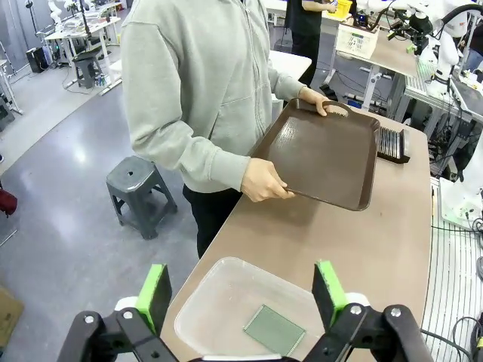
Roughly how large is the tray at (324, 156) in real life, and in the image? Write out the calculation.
Physical size ≈ 29.2 cm
Opposite edges: (266, 133), (374, 165)
Apparent size = √((374 − 266)² + (165 − 133)²) = 113 px
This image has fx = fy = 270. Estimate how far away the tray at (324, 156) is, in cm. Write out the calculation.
Depth = focal length × physical size / apparent size = 270 × 29.2 / 113 = 69.8 cm
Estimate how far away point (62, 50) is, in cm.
379.4
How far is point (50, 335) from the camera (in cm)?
117.5
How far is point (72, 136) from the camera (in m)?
2.438
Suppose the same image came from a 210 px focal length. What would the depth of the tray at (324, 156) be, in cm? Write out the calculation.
Depth = focal length × physical size / apparent size = 210 × 29.2 / 113 = 54.3 cm
